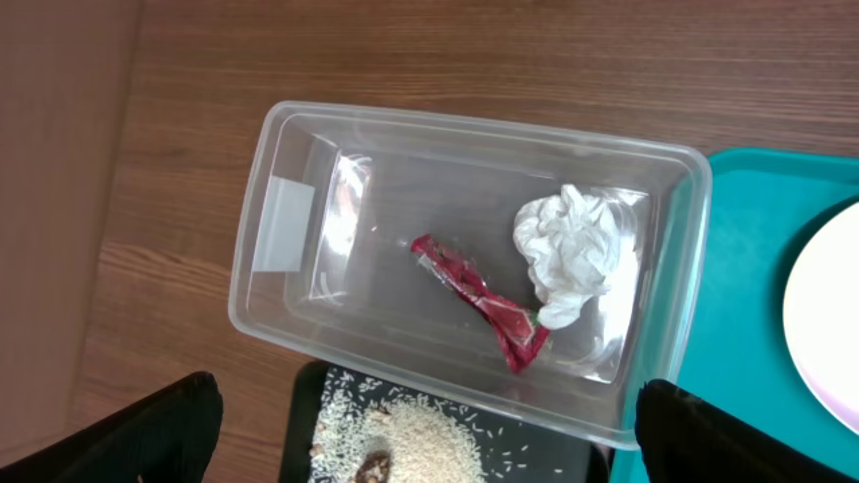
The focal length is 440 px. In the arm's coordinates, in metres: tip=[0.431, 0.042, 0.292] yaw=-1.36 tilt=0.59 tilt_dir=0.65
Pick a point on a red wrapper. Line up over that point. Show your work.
Red wrapper: at (512, 319)
Going straight down, the gripper lands at: (520, 308)
Gap right in the picture ≈ -0.006 m
Gap up in the picture ≈ -0.010 m
Picture right, in the arm's axes = (cos(yaw), sin(yaw)) = (cos(-1.36), sin(-1.36)) = (0.209, -0.978)
Picture up, in the arm's axes = (-sin(yaw), cos(yaw)) = (0.978, 0.209)
Move = gap right × picture right + gap up × picture up = -0.006 × (0.209, -0.978) + (-0.010) × (0.978, 0.209) = (-0.011, 0.004) m
Goal = tip + move = (0.431, 0.042) + (-0.011, 0.004) = (0.420, 0.046) m
Length of the move = √((-0.011)² + 0.004²) = 0.012 m
Lined up already (within 0.02 m)? 0.012 < 0.02, so yes
